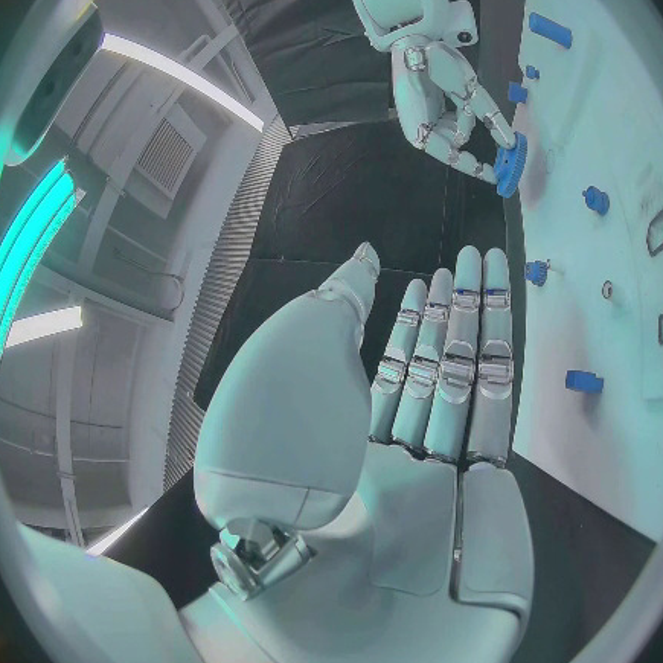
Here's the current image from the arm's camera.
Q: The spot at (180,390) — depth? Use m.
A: 1.191 m
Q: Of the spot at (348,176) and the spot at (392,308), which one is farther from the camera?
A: the spot at (348,176)
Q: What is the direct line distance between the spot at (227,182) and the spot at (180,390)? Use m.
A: 1.362 m
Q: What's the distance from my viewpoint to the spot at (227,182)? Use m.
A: 1.457 m
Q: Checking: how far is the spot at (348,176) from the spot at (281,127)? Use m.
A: 1.037 m
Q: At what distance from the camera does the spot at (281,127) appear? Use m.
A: 1.393 m
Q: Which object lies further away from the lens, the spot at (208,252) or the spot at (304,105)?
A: the spot at (208,252)
